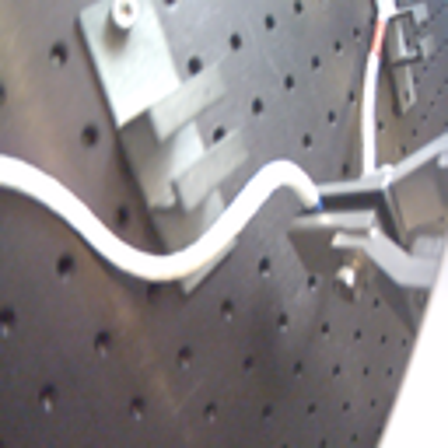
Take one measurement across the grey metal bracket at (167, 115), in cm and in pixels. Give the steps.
Physical size: about 3.6 cm
Edge pixels: (121, 132), (223, 96)
Apparent size = sqrt((223 - 121)^2 + (132 - 96)^2) = 108 px
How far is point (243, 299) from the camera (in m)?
0.159
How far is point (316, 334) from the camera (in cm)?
18.9
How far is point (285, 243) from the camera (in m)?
0.174
